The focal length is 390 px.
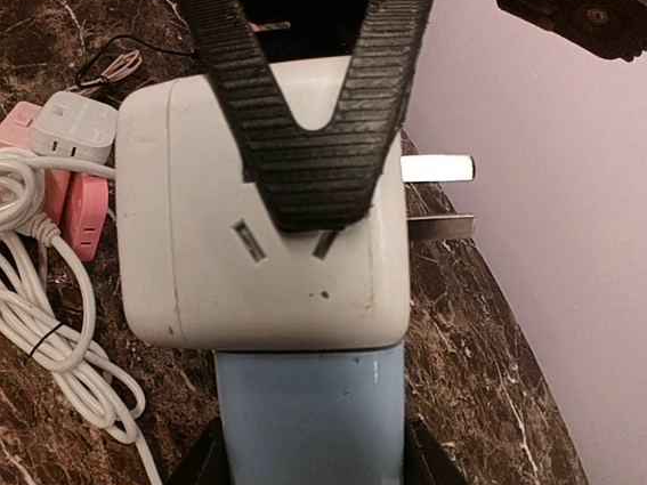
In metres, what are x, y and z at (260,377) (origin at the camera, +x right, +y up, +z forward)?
(-0.013, -0.028, 0.077)

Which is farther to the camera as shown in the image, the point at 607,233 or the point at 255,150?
the point at 607,233

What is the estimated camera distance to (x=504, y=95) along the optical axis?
54.8cm

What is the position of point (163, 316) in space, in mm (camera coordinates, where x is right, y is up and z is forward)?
(-31, -14, 70)

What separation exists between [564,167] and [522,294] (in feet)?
0.729

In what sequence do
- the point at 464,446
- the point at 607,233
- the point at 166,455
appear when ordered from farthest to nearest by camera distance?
1. the point at 607,233
2. the point at 464,446
3. the point at 166,455

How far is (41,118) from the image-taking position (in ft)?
0.621

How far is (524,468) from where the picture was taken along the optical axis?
0.420m

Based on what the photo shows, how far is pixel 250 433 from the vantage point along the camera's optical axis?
75mm

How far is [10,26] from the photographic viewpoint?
29.5 cm

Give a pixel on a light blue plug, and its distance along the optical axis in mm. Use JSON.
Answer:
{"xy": [310, 422], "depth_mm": 75}

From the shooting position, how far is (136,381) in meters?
0.241

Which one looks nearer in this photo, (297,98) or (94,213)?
(297,98)

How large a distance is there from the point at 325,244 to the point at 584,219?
1.936 ft

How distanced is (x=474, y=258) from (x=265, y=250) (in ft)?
1.858

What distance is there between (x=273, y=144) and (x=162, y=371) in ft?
0.817

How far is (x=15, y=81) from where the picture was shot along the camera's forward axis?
0.910 ft

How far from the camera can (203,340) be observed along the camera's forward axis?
71mm
